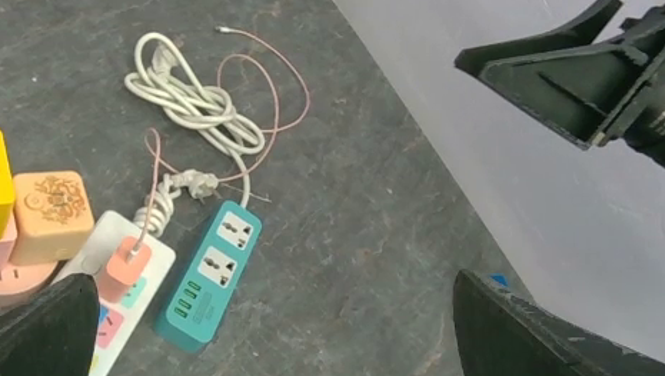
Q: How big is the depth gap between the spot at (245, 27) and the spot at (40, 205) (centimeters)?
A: My estimate is 39.7 cm.
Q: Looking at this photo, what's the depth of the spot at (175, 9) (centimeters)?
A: Estimated at 79.0 cm.
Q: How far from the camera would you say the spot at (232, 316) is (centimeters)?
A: That's 61.0 cm.
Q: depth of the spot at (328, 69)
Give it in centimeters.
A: Somewhere near 91.4 cm.
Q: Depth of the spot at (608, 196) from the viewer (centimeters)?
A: Looks like 85.3 cm.
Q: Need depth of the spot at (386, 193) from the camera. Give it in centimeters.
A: Roughly 84.5 cm.
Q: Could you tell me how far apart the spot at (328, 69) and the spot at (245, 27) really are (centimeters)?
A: approx 13.7 cm
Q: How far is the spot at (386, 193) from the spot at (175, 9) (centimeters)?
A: I'd say 36.9 cm.
